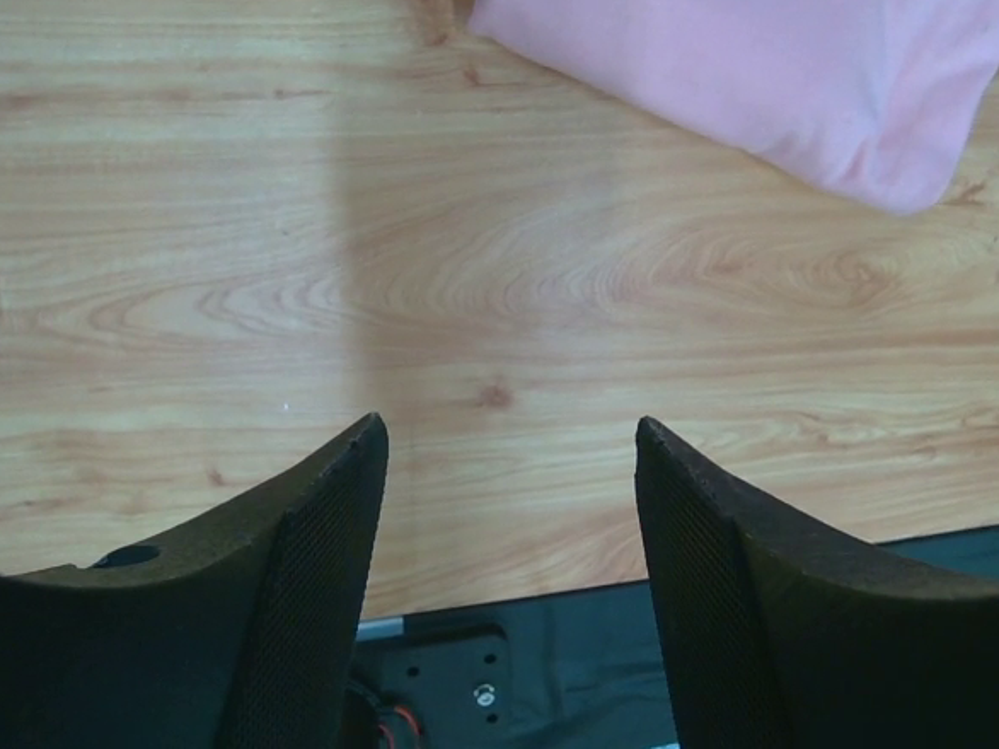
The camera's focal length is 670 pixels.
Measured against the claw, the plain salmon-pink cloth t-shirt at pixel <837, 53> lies right.
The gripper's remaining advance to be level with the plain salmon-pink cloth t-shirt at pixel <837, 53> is 0.20 m.
